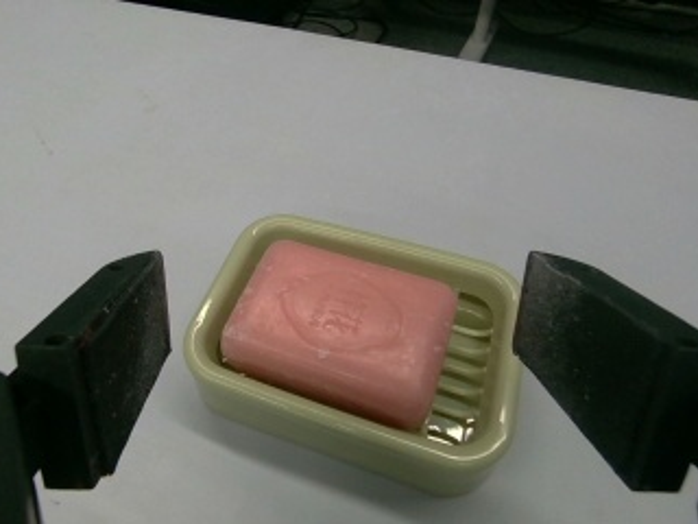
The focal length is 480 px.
depth of pixel [535, 330]
A) 97 millimetres
B) 26 millimetres
C) 40 millimetres
D) 62 millimetres
A

depth of pixel [485, 228]
A) 160 millimetres
B) 252 millimetres
B

depth of pixel [694, 81]
A) 1401 millimetres
B) 887 millimetres
A

